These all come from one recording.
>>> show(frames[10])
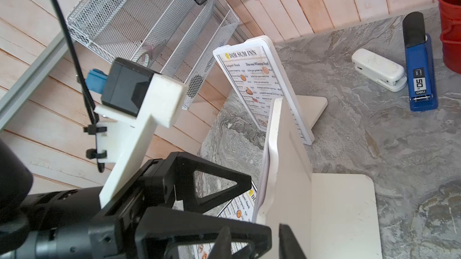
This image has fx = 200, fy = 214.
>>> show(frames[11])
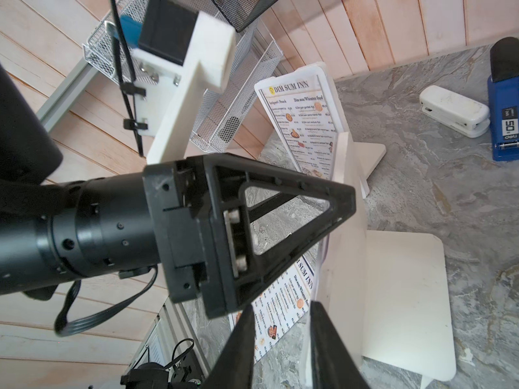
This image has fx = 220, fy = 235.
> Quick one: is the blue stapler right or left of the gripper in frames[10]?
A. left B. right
B.
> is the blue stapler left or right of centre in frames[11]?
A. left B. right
B.
